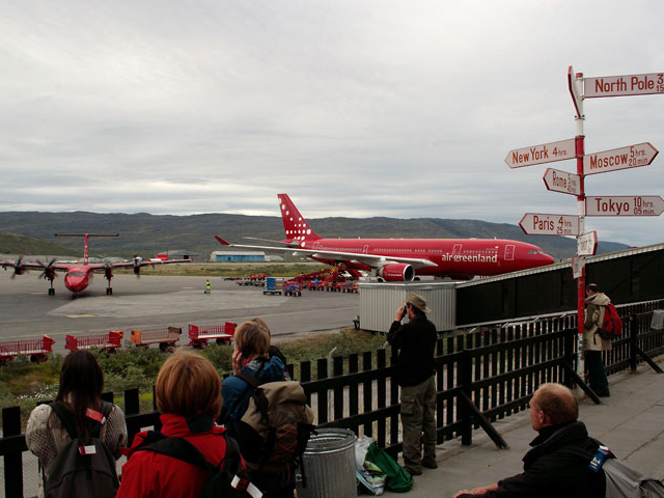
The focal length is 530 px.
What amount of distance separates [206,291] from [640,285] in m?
31.0

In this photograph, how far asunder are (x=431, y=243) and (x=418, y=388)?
29150 millimetres

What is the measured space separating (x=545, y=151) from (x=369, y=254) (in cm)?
3086

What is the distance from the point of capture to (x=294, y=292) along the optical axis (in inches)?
1534

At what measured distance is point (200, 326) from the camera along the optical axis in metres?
23.0

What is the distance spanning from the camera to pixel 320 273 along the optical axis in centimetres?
4886

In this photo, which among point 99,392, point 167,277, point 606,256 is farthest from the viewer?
point 167,277

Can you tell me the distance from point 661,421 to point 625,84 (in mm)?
4769

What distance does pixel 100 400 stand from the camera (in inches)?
114

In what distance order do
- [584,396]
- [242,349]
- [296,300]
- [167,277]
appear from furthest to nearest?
[167,277] → [296,300] → [584,396] → [242,349]

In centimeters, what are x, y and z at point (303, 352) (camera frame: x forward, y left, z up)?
(1745, 95, -342)

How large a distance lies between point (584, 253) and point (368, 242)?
32.8 metres

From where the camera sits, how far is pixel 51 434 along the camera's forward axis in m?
2.76

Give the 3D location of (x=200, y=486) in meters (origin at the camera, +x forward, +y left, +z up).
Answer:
(2.42, 0.60, -1.09)

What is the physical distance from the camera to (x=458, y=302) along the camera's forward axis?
20.9 m

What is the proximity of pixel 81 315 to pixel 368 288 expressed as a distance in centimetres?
1481

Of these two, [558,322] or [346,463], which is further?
[558,322]

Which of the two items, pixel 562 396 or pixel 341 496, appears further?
pixel 341 496

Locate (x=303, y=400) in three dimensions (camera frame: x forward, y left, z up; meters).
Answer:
(3.29, 0.18, -0.95)

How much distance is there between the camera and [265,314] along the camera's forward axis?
1074 inches

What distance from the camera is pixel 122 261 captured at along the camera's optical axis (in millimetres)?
42079

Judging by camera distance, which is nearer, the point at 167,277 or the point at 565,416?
the point at 565,416

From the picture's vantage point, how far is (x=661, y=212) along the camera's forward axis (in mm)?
7483
